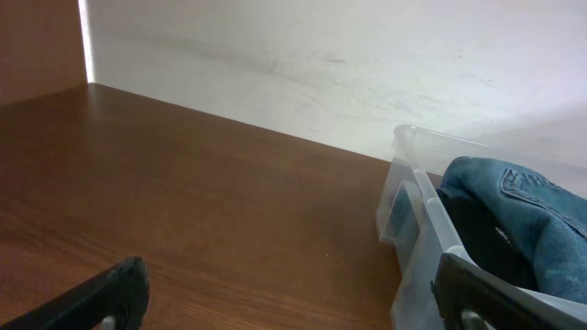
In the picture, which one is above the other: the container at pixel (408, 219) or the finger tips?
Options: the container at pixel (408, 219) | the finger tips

the container at pixel (408, 219)

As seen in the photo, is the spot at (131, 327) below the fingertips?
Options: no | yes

yes

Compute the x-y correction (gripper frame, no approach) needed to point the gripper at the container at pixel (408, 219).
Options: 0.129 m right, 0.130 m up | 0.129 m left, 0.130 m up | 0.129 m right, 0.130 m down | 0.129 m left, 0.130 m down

0.129 m right, 0.130 m down

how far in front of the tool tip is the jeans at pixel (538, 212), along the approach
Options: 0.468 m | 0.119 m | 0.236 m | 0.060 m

0.119 m

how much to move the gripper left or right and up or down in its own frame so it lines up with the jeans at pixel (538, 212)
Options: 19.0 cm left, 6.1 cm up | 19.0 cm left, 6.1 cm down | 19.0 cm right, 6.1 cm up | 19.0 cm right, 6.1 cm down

19.0 cm right, 6.1 cm down

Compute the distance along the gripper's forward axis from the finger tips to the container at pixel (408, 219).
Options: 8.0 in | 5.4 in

8.0 in

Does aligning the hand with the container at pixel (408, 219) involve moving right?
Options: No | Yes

Yes

